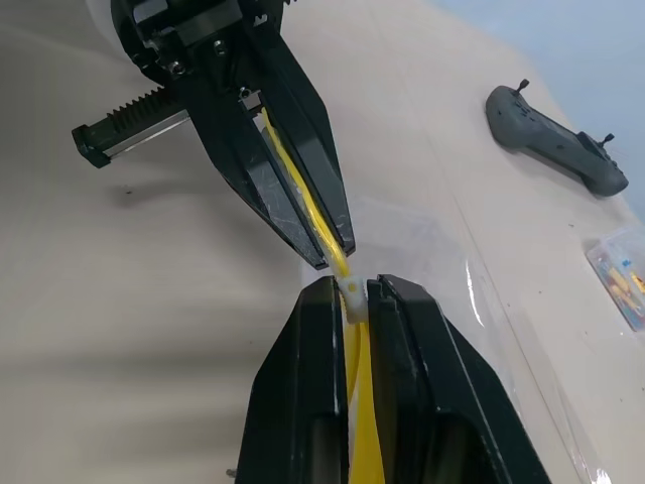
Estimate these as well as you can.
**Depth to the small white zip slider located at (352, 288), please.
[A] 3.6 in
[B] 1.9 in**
[A] 3.6 in

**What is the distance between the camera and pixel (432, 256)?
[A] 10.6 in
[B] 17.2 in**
[A] 10.6 in

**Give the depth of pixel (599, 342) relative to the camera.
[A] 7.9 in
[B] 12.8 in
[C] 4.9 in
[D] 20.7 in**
[B] 12.8 in

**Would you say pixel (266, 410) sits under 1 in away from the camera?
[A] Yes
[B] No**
[B] No

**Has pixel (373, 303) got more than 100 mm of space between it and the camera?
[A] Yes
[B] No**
[B] No

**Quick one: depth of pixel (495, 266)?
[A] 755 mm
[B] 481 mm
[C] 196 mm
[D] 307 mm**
[D] 307 mm

